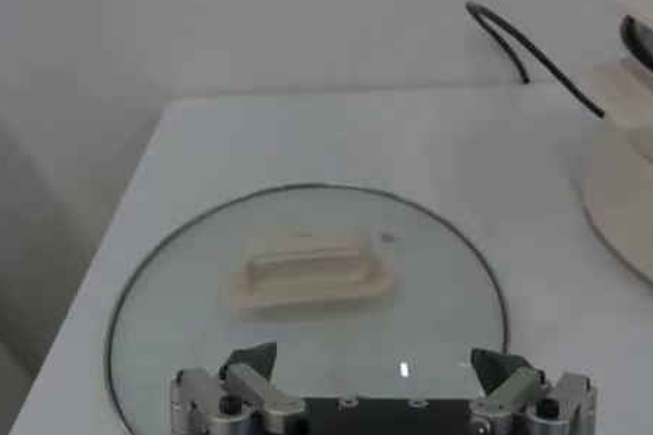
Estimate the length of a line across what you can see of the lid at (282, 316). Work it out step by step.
Real span ≈ 27.0 cm
Opposite edges: (106, 363), (487, 262)
Apparent span = √((487 − 106)² + (363 − 262)²) = 394 px
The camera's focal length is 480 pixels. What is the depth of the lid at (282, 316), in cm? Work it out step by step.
Distance from the camera = focal length × real span / apparent span = 480 × 27.0 / 394 = 32.9 cm
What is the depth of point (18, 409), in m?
0.690
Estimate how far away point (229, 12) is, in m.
0.509
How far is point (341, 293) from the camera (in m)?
0.314
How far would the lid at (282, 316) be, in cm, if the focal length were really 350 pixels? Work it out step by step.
Distance from the camera = focal length × real span / apparent span = 350 × 27.0 / 394 = 24.0 cm
